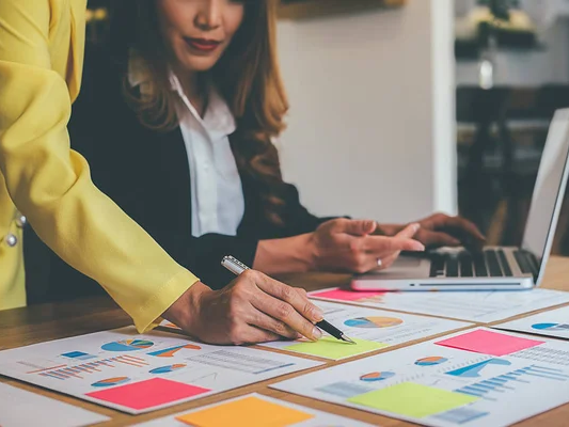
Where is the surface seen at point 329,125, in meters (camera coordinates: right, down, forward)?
(0.18, -0.36, 3.37)

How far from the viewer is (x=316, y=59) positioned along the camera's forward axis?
3387 millimetres

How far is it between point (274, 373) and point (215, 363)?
80mm

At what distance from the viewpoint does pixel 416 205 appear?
3.08 m

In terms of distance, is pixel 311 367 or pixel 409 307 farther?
pixel 409 307

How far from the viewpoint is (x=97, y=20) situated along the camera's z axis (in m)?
3.20

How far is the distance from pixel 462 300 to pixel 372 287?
16cm

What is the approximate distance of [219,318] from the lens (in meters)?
0.95

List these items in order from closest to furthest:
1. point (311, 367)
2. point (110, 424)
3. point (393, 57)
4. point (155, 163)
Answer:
point (110, 424)
point (311, 367)
point (155, 163)
point (393, 57)

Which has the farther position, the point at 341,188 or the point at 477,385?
the point at 341,188

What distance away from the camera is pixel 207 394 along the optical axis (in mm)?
753

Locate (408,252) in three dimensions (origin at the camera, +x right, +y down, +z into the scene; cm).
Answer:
(24, 7, 158)

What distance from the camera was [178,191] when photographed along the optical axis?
5.33ft

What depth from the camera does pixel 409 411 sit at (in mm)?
686

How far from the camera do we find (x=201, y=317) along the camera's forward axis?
975mm

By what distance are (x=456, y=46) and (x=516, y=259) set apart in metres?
5.97

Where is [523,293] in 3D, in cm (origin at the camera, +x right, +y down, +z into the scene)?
(36, 12, 123)

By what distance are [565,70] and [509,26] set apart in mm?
1767

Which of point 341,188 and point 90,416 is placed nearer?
point 90,416

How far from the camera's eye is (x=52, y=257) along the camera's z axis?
1.61 meters

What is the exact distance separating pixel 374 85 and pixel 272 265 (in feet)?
6.08

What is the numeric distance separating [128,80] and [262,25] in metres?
0.31

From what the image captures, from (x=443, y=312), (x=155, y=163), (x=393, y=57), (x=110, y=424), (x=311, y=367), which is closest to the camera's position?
(x=110, y=424)
